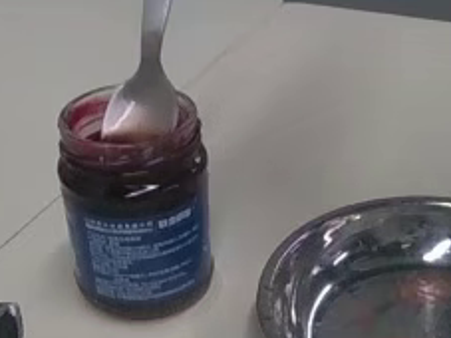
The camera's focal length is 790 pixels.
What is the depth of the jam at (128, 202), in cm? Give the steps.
Actual size ≈ 5.2 cm
Edge pixels: (64, 206), (205, 198)
Apparent size = √((205 − 64)² + (206 − 198)²) = 141 px
Depth = focal length × actual size ÷ apparent size = 790 × 5.2 ÷ 141 = 29.1 cm
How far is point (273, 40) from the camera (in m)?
0.540
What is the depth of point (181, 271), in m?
0.302
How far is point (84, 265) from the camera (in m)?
0.302
